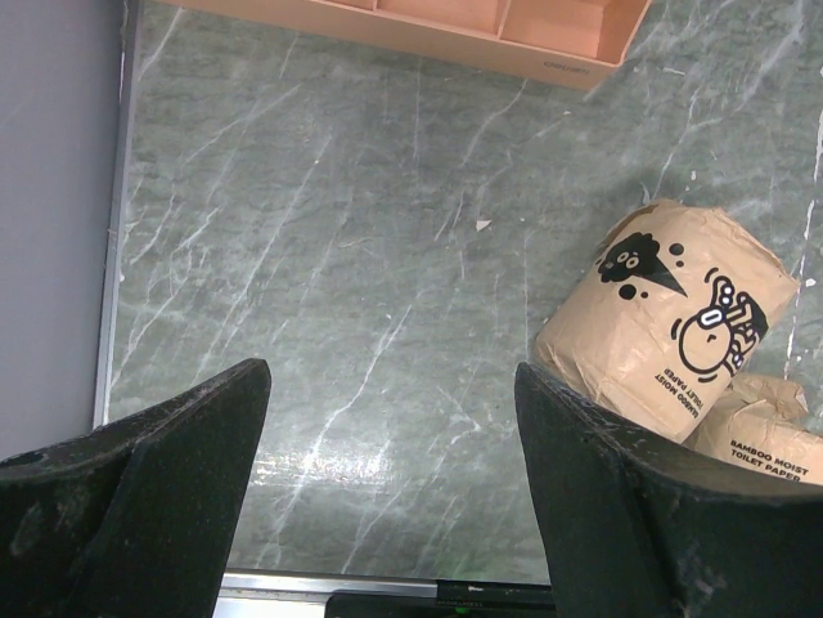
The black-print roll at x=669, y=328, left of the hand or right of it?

right

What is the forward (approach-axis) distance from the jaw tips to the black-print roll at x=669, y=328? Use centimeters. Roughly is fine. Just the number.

9

